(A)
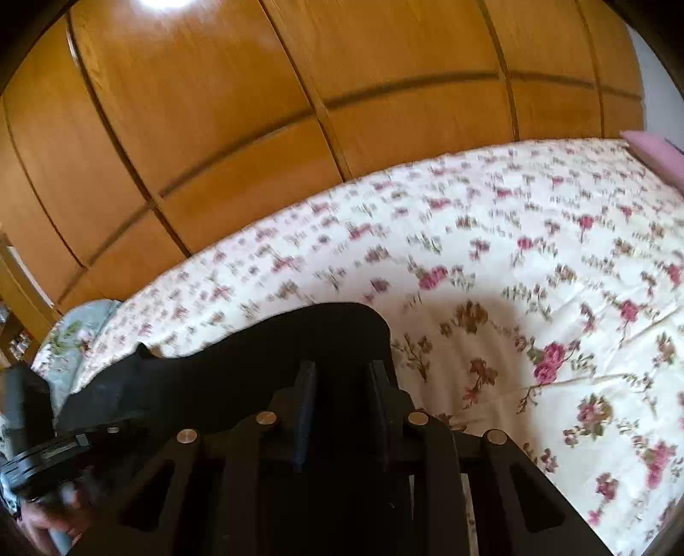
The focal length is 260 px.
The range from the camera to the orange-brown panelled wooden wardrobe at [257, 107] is 34.9 cm.
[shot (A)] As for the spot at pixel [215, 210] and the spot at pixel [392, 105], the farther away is the spot at pixel [215, 210].
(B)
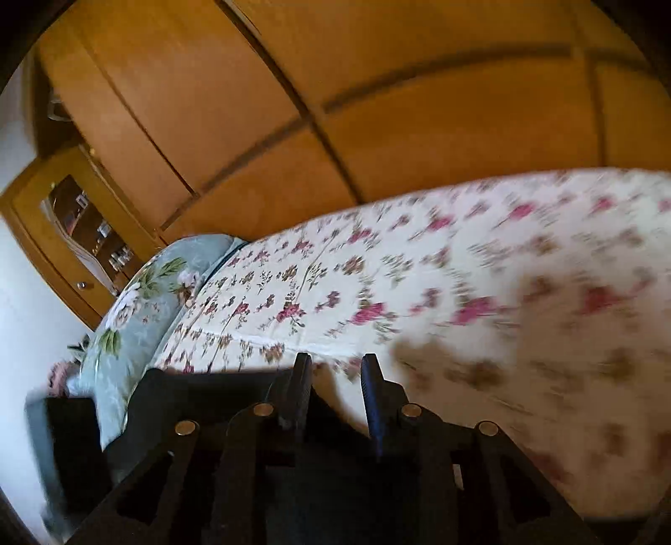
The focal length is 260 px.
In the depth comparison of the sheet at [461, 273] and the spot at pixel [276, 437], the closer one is the spot at pixel [276, 437].
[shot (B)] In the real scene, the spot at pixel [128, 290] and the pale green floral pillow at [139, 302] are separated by 8.1 cm, point to point.
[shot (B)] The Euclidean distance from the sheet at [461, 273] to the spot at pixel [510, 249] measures 5.0 cm.
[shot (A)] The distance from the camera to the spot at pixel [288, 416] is 8.3 cm.
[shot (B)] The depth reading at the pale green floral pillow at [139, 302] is 45.9 cm.
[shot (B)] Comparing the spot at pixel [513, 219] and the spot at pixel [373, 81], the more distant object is the spot at pixel [373, 81].
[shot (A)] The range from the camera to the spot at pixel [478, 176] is 29.9 cm.
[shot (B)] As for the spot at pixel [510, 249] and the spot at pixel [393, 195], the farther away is the spot at pixel [393, 195].
